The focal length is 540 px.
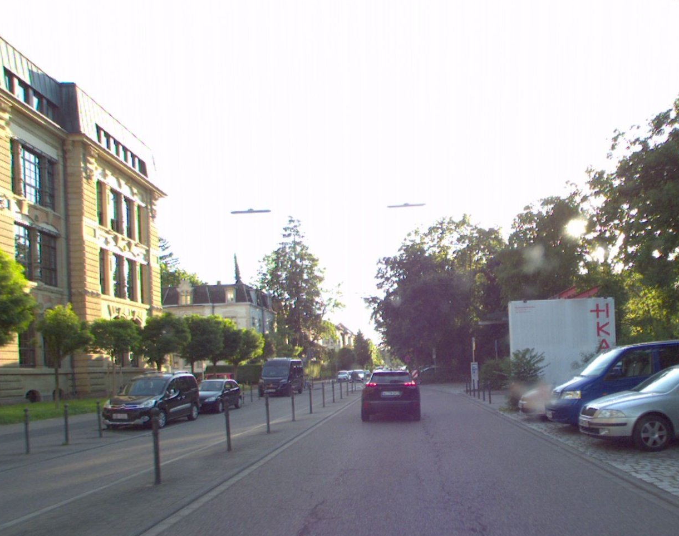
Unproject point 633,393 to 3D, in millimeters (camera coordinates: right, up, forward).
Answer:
(5293, -2177, 8897)

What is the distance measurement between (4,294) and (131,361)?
23.1m

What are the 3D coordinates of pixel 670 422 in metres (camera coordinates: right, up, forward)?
(5.73, -2.57, 8.41)

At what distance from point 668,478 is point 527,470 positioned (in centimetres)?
187

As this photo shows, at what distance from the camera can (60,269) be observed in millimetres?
36071

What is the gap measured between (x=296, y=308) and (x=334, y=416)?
63.9 meters

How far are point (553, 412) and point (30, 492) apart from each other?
9.88m

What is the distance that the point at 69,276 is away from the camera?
36.6 meters

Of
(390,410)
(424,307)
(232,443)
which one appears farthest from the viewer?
(424,307)

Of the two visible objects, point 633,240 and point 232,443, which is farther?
point 633,240

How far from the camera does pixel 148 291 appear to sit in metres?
45.1

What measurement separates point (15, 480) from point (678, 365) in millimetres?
11835

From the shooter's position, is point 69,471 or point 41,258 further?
point 41,258

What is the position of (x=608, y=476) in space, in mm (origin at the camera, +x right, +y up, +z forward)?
(3678, -2775, 6635)

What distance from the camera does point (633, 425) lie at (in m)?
8.35

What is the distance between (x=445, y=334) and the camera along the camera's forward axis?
60.3 m

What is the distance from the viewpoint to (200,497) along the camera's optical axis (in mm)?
6414

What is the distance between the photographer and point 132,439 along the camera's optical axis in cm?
1511

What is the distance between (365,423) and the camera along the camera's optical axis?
1463cm

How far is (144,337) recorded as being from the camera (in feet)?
115

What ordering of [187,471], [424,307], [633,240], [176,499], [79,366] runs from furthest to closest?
[424,307]
[79,366]
[633,240]
[187,471]
[176,499]

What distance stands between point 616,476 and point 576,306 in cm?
1434

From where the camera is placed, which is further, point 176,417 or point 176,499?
point 176,417
